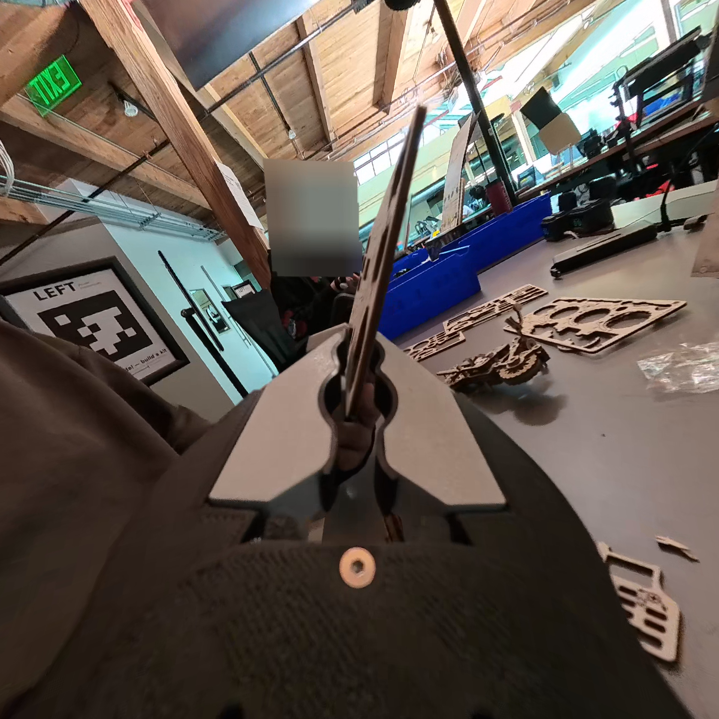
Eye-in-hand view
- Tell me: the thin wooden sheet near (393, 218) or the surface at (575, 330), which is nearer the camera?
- the thin wooden sheet near (393, 218)
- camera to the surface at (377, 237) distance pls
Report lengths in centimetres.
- 12.2 centimetres
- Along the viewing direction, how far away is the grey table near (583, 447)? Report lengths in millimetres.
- 201 millimetres
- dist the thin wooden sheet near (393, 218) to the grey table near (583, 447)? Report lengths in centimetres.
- 20.1 centimetres
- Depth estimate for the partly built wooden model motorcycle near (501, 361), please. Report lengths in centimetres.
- 29.2 centimetres
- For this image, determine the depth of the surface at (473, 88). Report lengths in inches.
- 56.5 inches
